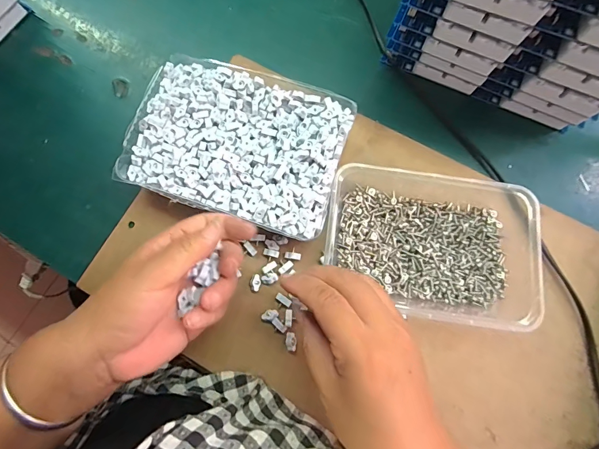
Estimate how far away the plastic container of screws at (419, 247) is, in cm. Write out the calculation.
Endpoints: (326, 231), (543, 263)
Real span ~ 18.4 cm
Span in the image = sqrt((543 - 326)**2 + (263 - 231)**2) = 219 px
Focal length ~ 370 px
Distance = focal length * real span / span in the image = 370 * 18.4 / 219 = 31.1 cm
